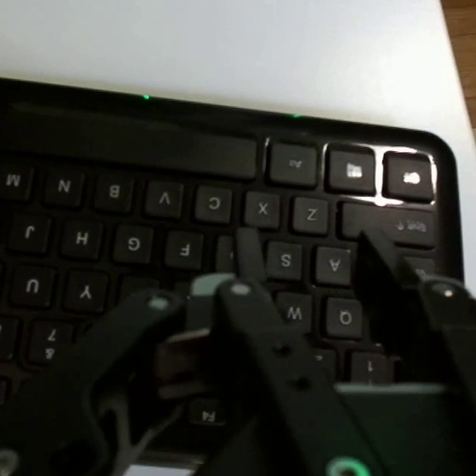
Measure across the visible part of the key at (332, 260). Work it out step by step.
Actual size: about 1.4 cm
Edge pixels: (331, 286), (334, 247)
Apparent size = sqrt((334 - 331)^2 + (286 - 247)^2) = 39 px
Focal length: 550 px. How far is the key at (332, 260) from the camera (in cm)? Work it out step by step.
Distance from the camera = focal length * actual size / apparent size = 550 * 1.4 / 39 = 19.7 cm
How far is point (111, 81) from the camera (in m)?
0.235
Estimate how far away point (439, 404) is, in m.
0.092
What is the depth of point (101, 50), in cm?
23.8
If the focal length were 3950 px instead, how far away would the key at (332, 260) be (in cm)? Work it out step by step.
Distance from the camera = focal length * actual size / apparent size = 3950 * 1.4 / 39 = 141.8 cm
